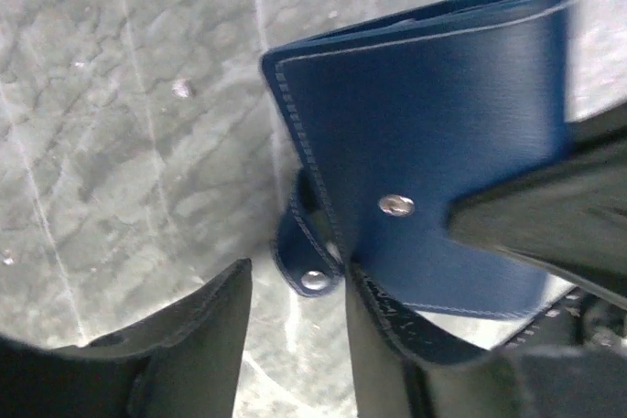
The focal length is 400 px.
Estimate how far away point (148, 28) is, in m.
0.113
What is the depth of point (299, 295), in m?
0.172
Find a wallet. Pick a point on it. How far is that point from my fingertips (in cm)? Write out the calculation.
Where the fingertips would meet: at (297, 268), depth ≈ 14.9 cm
Wallet: at (418, 93), depth ≈ 9.3 cm
Forward = object depth - fingertip depth = 9.3 - 14.9 = -5.6 cm
Right of the fingertips ≈ 3.1 cm
Down from the fingertips ≈ -4.8 cm
Straight-line distance = √(forward² + right² + down²) = √((-5.6)² + 3.1² + (-4.8)²) = 8.0 cm
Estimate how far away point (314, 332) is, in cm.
18.4
